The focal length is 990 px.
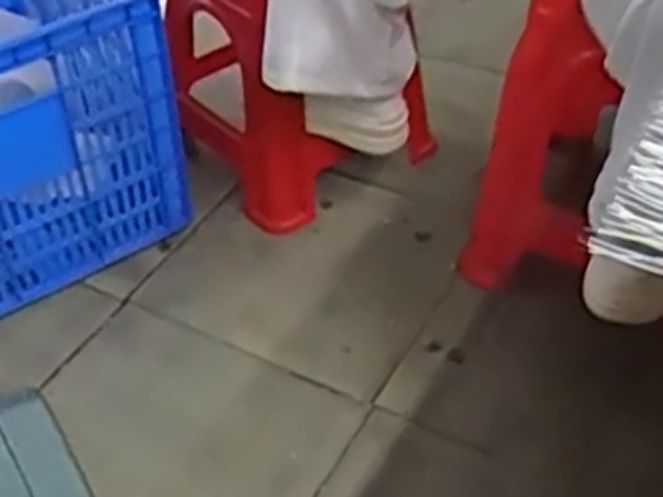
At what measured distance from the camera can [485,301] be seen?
1.344 metres

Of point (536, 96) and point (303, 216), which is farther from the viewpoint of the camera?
point (303, 216)

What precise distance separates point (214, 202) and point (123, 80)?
273 millimetres

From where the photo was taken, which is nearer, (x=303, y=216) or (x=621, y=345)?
(x=621, y=345)

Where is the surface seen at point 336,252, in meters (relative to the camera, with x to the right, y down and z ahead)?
(0.007, 0.006, 1.525)

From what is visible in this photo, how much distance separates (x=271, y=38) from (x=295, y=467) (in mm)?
566

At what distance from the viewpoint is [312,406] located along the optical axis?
1.271m

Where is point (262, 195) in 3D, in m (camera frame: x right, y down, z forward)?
(-0.107, -0.082, 1.529)

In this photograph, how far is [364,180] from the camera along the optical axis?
1.569m

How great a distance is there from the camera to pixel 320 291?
1.492 m

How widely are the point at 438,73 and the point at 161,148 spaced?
52.0 cm

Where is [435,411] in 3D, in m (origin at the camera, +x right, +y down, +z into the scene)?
(0.129, 0.203, 1.273)

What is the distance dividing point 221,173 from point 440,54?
42.2cm

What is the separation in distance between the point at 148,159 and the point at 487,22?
51.9 cm

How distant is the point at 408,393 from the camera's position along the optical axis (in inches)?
51.34

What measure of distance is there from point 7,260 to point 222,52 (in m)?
0.440

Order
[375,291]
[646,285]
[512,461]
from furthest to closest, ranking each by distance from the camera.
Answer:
[375,291] > [512,461] > [646,285]

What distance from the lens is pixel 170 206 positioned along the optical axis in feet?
4.852

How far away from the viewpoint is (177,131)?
147.6 cm

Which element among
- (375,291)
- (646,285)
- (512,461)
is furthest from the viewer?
(375,291)

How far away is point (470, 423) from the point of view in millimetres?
1274

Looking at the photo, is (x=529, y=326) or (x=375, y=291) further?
(x=375, y=291)

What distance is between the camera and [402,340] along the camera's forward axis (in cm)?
138.3
